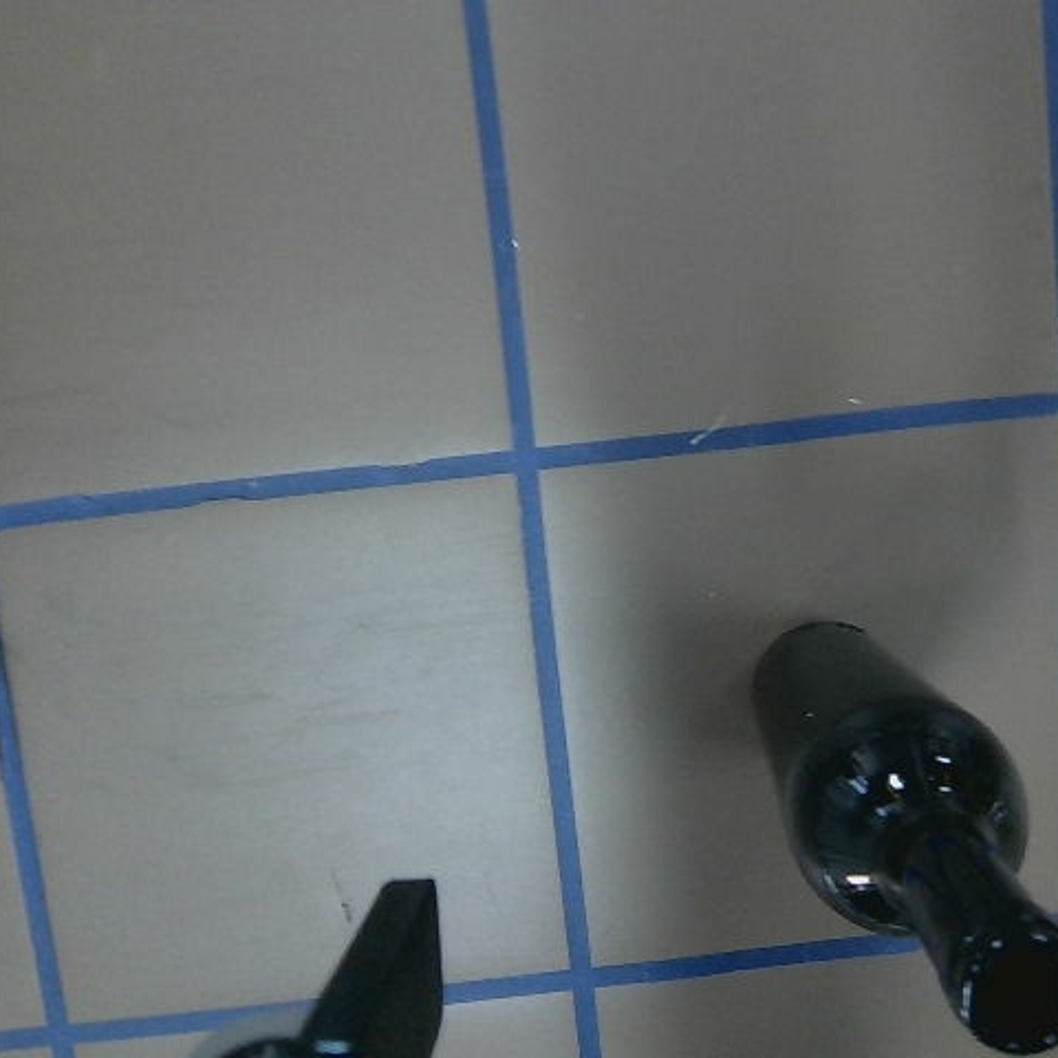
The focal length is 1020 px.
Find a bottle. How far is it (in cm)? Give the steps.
Position in the image: (902, 794)
Edges: (803, 868), (1025, 811)
Span in the image = √((1025 - 803)² + (868 - 811)²) = 229 px
Physical span ≈ 6.8 cm
Distance from the camera = focal length · physical span / span in the image = 1020 · 6.8 / 229 = 30.3 cm
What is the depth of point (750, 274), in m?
0.438
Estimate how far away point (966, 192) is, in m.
0.436
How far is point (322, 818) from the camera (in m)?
0.458
